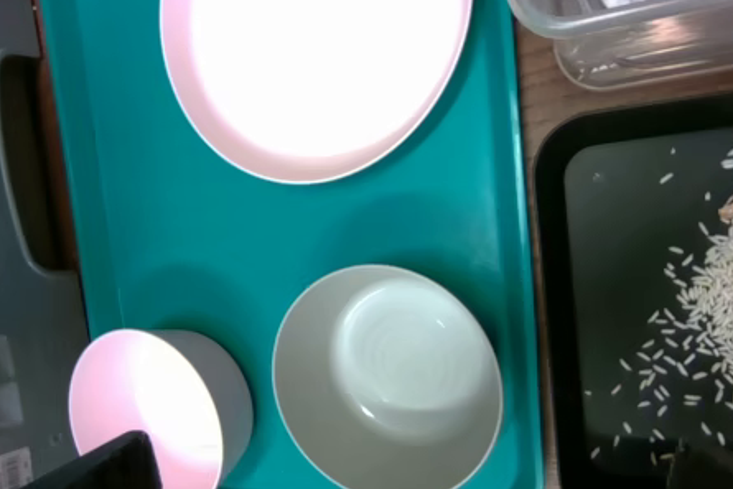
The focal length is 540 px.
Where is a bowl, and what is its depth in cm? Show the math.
Pixel: (387, 386)
Opposite edges: (274, 384), (499, 384)
Apparent size = 499 - 274 = 225 px
Actual size ≈ 12.0 cm
Distance = focal length × actual size / apparent size = 540 × 12.0 / 225 = 28.8 cm
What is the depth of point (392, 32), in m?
0.282
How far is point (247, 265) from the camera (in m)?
0.336
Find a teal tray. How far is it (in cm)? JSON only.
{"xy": [208, 242], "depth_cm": 34.5}
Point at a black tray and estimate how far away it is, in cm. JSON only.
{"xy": [606, 208], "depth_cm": 26.0}
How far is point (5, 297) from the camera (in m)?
0.349
